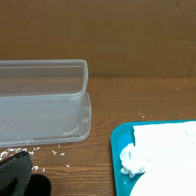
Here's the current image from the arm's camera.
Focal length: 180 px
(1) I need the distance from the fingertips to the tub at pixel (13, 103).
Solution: 25.1 cm.
